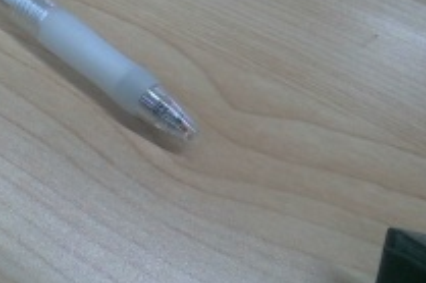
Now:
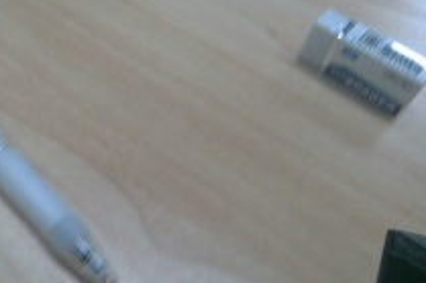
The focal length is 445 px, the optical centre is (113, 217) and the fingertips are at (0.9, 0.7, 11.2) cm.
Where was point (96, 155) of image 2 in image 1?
[153, 23]
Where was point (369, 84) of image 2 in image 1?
out of view
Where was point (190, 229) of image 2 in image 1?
[265, 86]
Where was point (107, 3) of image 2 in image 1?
out of view
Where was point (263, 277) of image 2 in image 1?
[352, 127]
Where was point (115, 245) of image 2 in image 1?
[186, 103]
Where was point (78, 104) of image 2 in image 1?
out of view
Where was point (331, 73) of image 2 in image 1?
out of view
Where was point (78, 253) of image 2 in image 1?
[152, 104]
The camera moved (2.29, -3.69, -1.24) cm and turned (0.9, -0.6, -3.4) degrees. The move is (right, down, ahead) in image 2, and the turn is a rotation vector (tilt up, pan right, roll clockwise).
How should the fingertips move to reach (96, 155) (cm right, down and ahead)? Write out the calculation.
In image 1: (153, 23)
Lens distortion: small
Without the rotation = (153, 23) rotated by (-0.9, 0.6, 3.4) degrees = (169, 34)
Shift in y = 34 − 155 = -121 px
Pixels from centre = 34 − 217 = -183 px
Depth = (focal length × move down − pixels from centre × move ahead) / shift = (445 × (-3.69) − (-183) × (-1.24)) / (-121) = (-1642.05 − 226.92) / (-121) = -1868.97 / (-121) = 15.4 cm
Right of the camera = (x − centre x) × depth / focal length = (96 − 113) × 15.4 / 445 = -0.6 cm
Down from the camera = (y − centre y) × depth / focal length = (155 − 217) × 15.4 / 445 = -2.1 cm
Offset = (right, down, depth) − fingertips = (-0.6, -2.1, 15.4) − (0.9, 0.7, 11.2) = (-1.5, -2.8, 4.2) cm
Would closing now pinch that exact spot? no
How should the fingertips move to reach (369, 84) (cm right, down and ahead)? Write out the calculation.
In image 1: out of view, so can't triangulate
Estimated depth ≈ 16.1 cm
Right of the camera ≈ 9.4 cm
Down from the camera ≈ -4.9 cm
Offset = (right, down, depth) − fingertips = (9.4, -4.9, 16.1) − (0.9, 0.7, 11.2) = (8.5, -5.6, 4.9) cm
Would closing now pinch that exact spot? no
